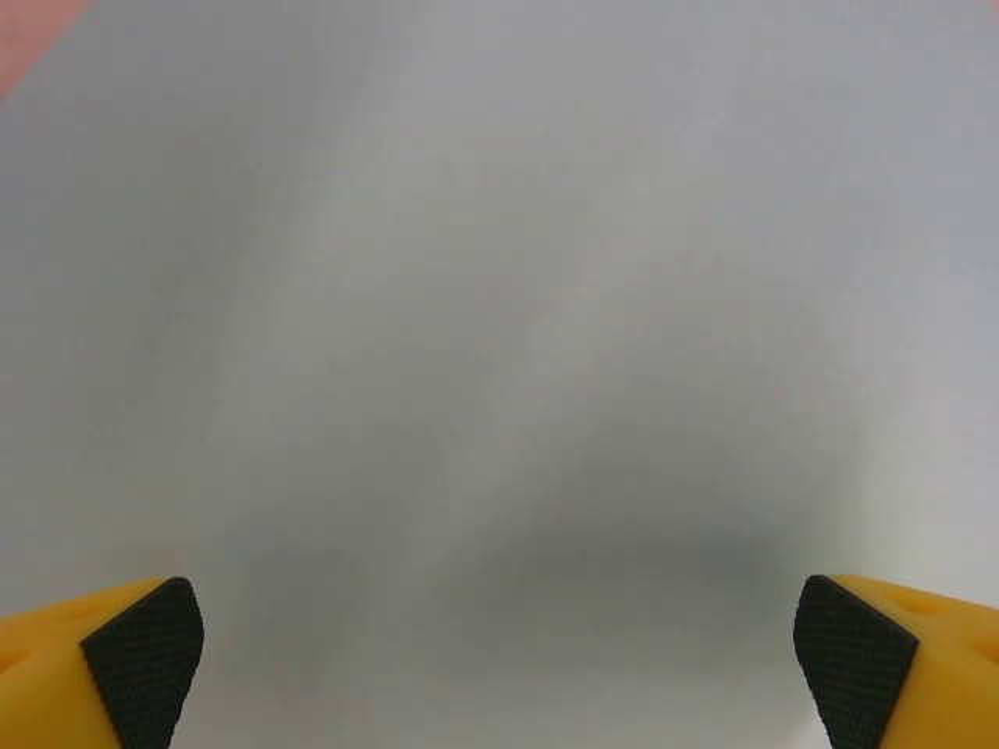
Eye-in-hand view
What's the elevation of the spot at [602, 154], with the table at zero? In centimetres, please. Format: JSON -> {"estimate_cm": 0.0}
